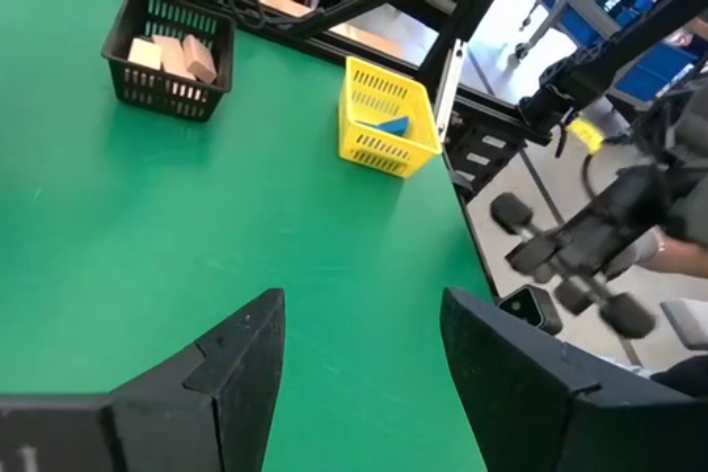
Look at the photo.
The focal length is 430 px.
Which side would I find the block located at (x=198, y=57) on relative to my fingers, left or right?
Left.

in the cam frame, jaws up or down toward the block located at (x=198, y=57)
Up, as the camera sees it.

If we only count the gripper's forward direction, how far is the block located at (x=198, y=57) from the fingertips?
I'd say 39.1 cm.

